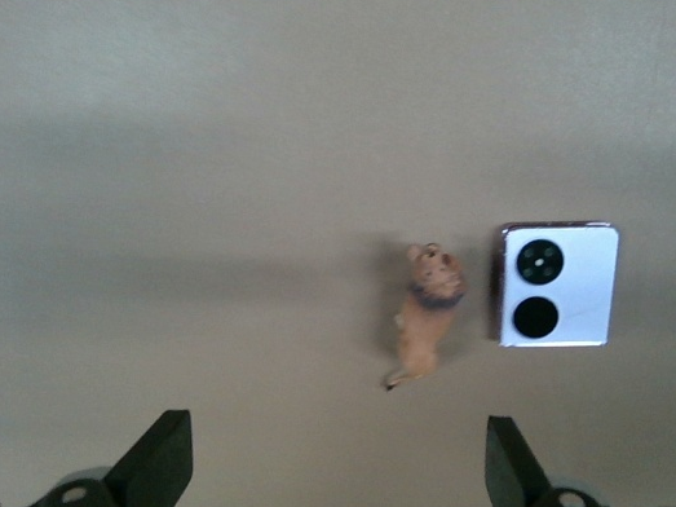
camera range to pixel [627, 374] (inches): 14
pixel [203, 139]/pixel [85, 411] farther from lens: pixel [85, 411]
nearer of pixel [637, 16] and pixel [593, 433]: pixel [637, 16]
